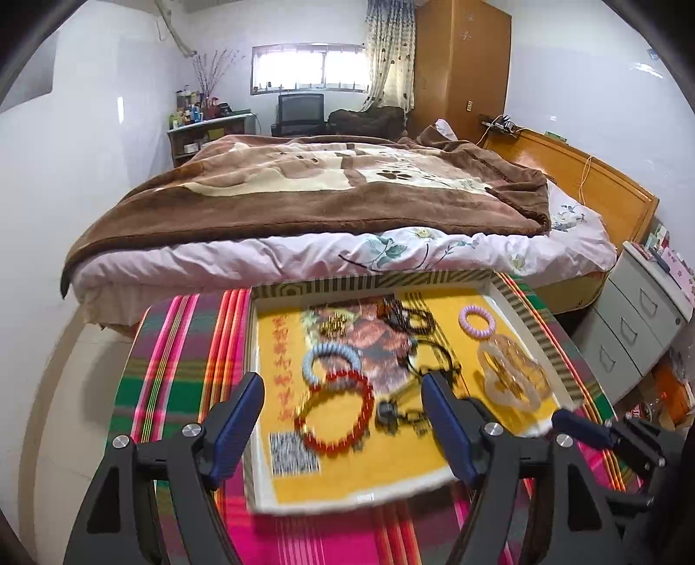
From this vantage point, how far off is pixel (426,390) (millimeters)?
111

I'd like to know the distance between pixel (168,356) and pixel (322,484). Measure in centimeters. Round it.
21

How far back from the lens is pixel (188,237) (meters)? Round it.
0.49

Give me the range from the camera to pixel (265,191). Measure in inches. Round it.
28

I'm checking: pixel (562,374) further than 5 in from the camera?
Yes

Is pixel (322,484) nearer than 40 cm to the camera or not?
Yes

